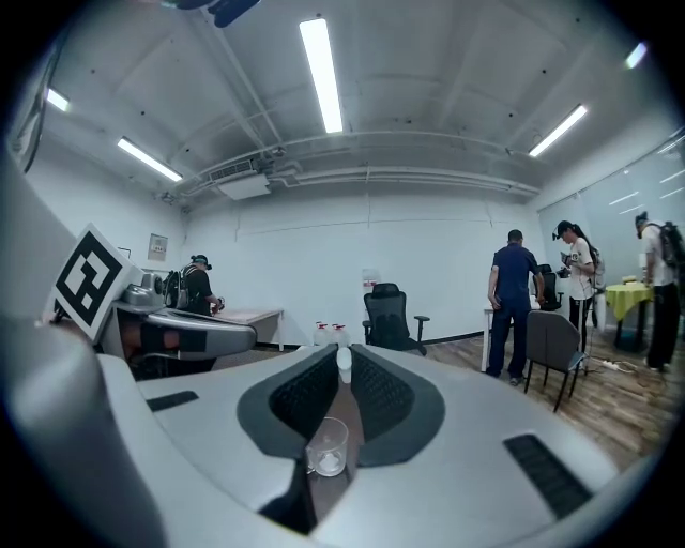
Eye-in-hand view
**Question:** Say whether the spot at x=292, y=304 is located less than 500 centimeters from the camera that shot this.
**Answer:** yes

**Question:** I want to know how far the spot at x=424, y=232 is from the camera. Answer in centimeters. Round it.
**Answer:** 277 centimeters

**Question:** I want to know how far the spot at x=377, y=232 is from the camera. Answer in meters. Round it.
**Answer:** 2.85 meters

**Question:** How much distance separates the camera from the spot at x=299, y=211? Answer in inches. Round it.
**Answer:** 121 inches

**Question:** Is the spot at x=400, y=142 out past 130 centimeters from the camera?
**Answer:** yes

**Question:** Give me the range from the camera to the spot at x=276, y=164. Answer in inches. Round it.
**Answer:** 99 inches

